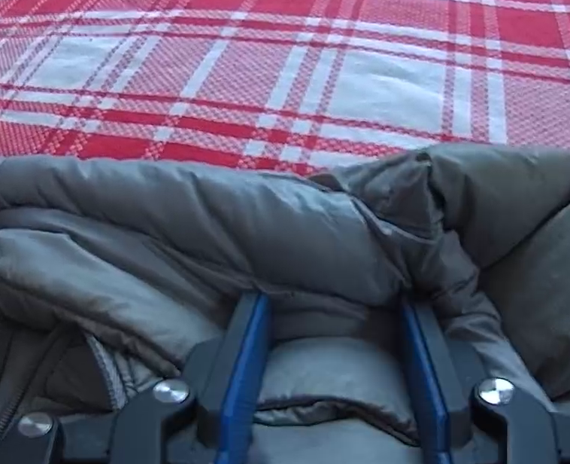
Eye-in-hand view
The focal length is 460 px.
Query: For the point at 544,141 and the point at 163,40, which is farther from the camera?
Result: The point at 163,40
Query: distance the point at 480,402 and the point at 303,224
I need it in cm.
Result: 5.9 cm
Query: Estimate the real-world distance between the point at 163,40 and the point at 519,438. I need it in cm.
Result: 20.9 cm
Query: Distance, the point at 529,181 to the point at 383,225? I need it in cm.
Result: 4.3 cm
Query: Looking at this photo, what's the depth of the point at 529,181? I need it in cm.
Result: 11.1 cm
